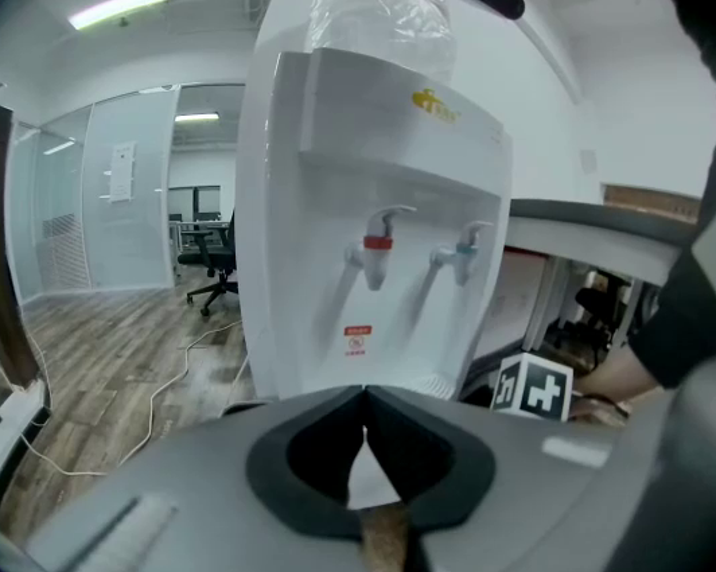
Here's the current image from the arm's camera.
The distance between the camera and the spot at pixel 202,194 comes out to 388 centimeters.
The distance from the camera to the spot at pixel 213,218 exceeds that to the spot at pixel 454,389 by 387 centimeters.
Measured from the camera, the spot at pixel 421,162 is 16 centimeters away.
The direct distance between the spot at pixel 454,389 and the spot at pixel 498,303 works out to 78 centimeters.
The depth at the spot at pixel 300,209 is 16 centimeters.
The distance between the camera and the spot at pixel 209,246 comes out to 145 centimeters.
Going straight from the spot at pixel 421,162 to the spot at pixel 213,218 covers 556 centimeters.
